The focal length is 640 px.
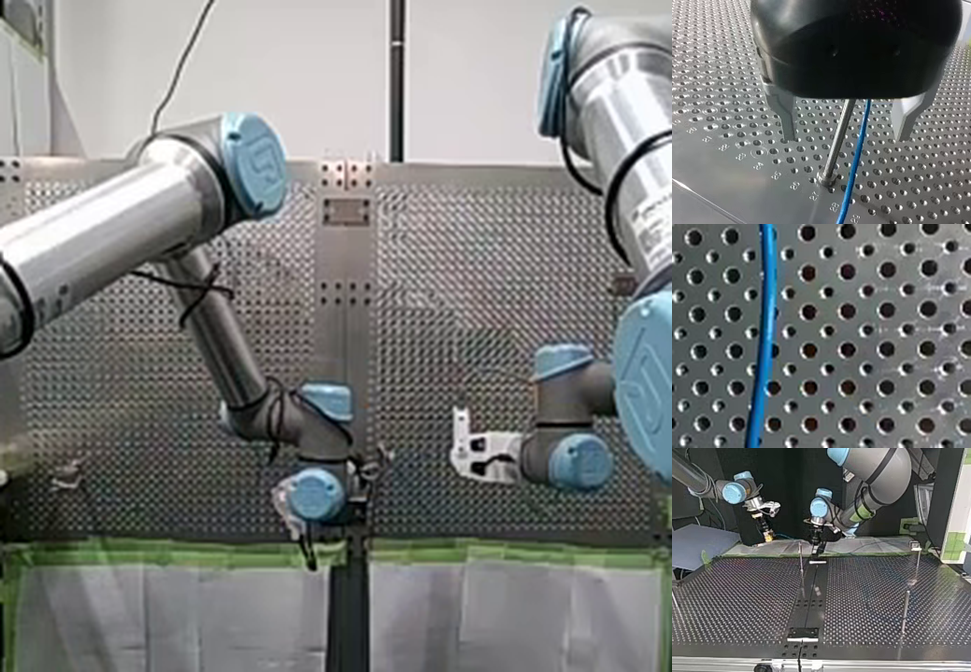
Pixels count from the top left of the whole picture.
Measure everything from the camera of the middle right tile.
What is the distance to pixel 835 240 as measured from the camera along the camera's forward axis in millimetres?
334

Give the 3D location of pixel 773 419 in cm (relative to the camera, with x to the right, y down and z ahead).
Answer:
(-2.6, 4.6, 35.0)

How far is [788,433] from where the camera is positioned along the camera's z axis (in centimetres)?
34.5

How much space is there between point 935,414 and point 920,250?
3.30 inches

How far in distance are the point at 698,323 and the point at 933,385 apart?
0.421 feet

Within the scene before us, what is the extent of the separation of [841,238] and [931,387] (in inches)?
3.54

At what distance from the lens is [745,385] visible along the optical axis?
13.57 inches

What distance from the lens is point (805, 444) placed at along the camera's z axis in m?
0.345

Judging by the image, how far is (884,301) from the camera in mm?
335

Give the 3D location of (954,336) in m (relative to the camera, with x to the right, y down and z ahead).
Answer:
(0.067, 0.000, 0.333)

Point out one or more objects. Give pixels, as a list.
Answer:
- blue cable [762, 338]

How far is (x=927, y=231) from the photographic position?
0.335 metres

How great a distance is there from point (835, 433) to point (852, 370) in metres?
0.036

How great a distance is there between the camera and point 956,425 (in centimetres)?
33.7

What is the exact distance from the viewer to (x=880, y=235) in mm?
332
